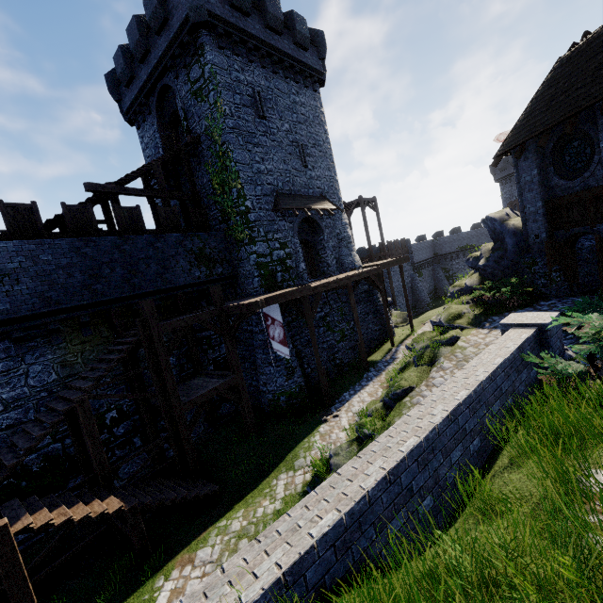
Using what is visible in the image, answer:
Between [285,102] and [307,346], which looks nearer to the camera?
[307,346]

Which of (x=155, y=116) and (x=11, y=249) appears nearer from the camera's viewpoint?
(x=11, y=249)

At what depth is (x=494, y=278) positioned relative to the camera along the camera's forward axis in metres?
16.6

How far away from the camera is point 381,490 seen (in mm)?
3381

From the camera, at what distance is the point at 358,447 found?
9.85 m

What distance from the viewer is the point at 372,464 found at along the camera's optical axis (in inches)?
143

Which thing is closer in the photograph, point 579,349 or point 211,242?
point 579,349

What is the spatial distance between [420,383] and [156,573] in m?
9.75

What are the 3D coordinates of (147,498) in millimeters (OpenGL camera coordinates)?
(-4395, -5631, -8602)

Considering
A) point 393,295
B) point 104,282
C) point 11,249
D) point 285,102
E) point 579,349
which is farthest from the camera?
point 393,295

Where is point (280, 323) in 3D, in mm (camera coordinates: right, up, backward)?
(-966, -1009, -13742)

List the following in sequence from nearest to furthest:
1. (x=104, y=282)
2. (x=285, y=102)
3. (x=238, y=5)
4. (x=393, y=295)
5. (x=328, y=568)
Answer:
(x=328, y=568) < (x=104, y=282) < (x=238, y=5) < (x=285, y=102) < (x=393, y=295)

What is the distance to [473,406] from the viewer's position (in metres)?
4.81

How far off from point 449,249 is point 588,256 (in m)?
33.2

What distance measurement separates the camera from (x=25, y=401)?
1051 centimetres

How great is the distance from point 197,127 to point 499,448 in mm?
19657

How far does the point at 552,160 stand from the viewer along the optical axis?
13672 millimetres

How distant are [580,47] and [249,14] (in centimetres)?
1603

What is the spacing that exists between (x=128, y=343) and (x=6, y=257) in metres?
4.74

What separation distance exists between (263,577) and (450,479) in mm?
2996

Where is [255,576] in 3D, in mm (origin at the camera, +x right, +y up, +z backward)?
(-393, -2359, -2590)

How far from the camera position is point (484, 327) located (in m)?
13.8

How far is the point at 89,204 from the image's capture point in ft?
42.9
